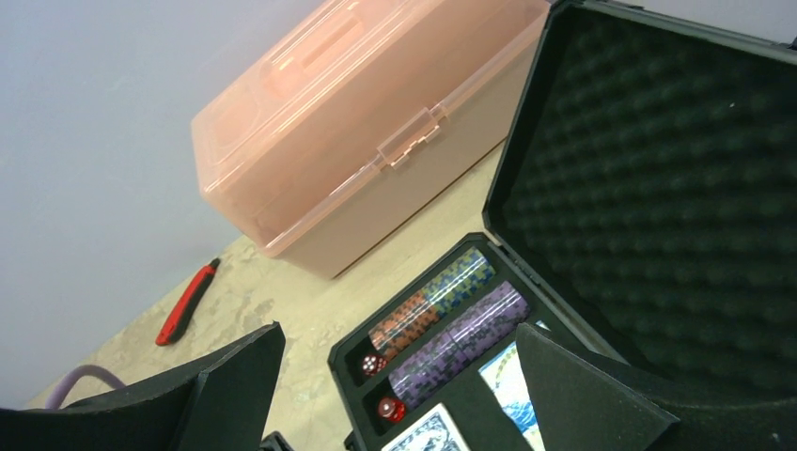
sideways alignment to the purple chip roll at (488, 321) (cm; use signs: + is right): 7.3
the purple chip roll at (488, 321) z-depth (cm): 34.0
